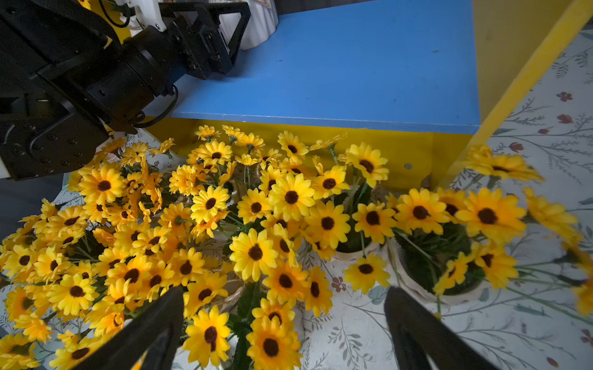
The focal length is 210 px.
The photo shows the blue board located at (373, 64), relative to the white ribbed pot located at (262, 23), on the right.
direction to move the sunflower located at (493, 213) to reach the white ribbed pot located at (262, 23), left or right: left
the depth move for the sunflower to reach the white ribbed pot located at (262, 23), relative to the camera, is farther
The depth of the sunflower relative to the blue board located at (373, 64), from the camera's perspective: closer.
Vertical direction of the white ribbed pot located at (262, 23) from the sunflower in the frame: up
